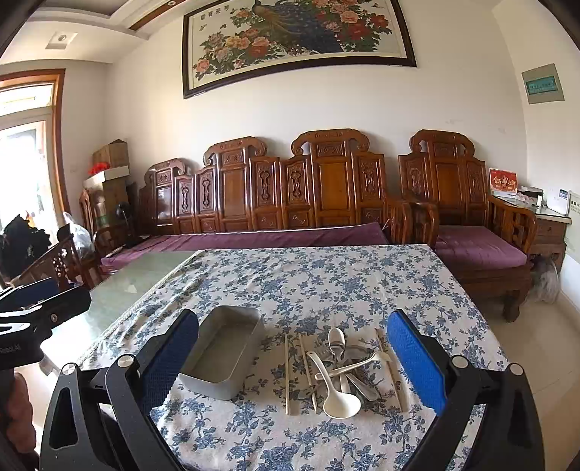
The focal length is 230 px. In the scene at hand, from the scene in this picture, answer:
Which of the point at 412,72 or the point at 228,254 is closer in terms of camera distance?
the point at 228,254

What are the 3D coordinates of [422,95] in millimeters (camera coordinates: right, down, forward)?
(915, -1000, 1219)

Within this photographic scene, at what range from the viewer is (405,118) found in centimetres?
131.4

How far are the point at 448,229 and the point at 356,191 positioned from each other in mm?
648

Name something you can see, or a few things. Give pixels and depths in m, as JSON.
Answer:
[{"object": "chopsticks", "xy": [287, 375], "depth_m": 0.359}, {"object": "metal tin", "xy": [222, 356], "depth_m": 0.416}, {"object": "white spoon", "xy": [341, 403], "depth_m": 0.285}, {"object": "table", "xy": [332, 276], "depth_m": 0.684}]

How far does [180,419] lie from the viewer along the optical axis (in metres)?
0.26

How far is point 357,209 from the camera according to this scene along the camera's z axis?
1468 mm

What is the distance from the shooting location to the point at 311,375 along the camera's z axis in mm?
356

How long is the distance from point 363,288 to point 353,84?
4.646 ft

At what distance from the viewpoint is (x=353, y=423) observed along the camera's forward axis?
0.826 ft

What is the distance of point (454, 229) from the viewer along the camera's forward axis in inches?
46.91

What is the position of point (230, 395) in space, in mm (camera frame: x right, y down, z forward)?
(-99, 264, 311)

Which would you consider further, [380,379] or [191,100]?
[191,100]

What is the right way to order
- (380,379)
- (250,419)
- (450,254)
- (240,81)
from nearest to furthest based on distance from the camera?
(250,419) → (380,379) → (450,254) → (240,81)

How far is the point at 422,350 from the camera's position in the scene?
0.244 ft

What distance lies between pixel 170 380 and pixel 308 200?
1.50m

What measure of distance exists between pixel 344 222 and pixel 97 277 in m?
2.08

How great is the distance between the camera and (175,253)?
1.04 m
